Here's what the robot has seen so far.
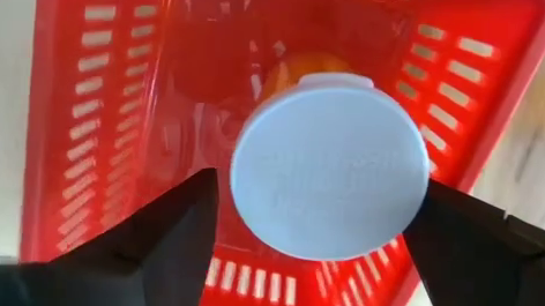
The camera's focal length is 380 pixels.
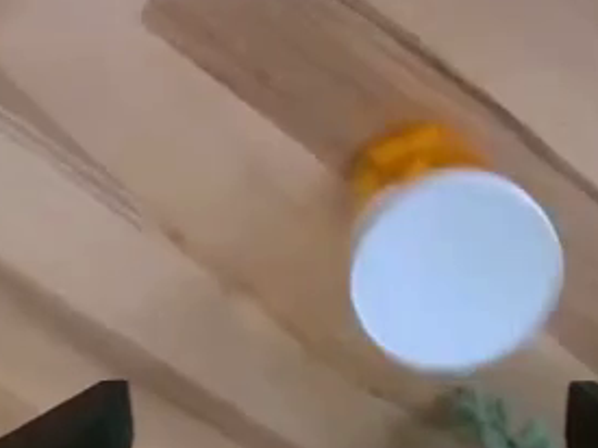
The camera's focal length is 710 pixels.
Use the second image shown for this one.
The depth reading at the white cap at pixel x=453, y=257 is 14.7 cm.
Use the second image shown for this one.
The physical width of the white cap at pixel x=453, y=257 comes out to 4.4 cm.
